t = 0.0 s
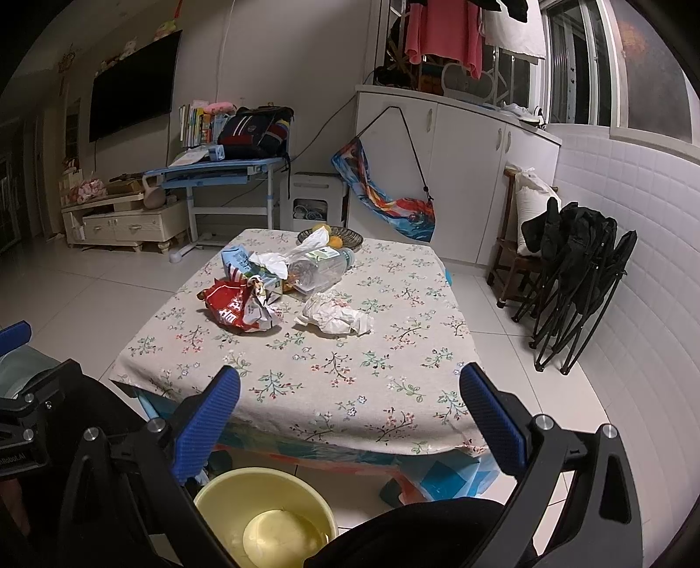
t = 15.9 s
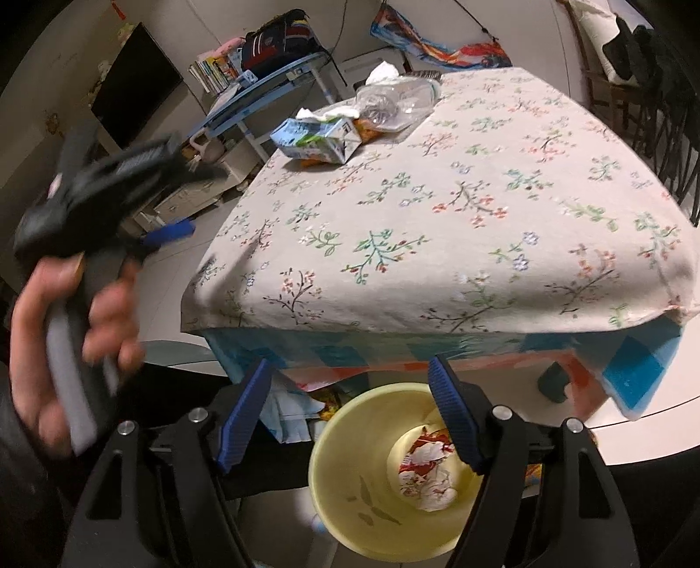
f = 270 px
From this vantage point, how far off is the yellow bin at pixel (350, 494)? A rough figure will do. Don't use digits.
twelve inches
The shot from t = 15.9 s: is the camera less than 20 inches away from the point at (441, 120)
yep
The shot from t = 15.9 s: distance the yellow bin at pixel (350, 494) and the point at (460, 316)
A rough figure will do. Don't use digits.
twelve inches
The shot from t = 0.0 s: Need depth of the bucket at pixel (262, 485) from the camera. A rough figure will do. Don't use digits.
fourteen inches
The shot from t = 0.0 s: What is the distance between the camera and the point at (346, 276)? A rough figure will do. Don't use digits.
twenty inches
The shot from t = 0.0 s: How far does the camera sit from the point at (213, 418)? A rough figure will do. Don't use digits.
three inches
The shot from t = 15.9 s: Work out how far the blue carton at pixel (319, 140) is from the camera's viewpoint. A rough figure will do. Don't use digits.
ten inches
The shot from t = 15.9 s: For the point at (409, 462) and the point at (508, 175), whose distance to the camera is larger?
the point at (409, 462)
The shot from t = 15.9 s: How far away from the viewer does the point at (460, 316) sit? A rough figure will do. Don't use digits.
six inches
